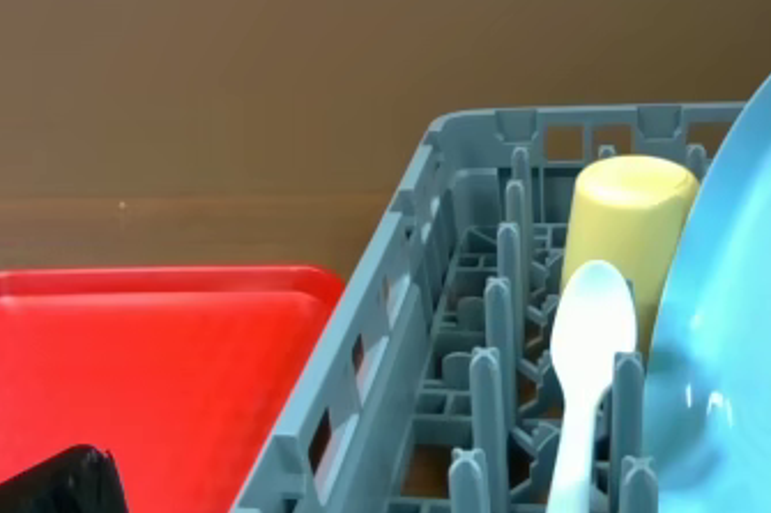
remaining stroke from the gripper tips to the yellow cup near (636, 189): 9.0 inches
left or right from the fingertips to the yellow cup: Right
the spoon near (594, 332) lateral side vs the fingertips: Right
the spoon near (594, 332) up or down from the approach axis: Down
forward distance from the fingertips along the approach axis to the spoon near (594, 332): 6.6 inches
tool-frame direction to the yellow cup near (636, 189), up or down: Down
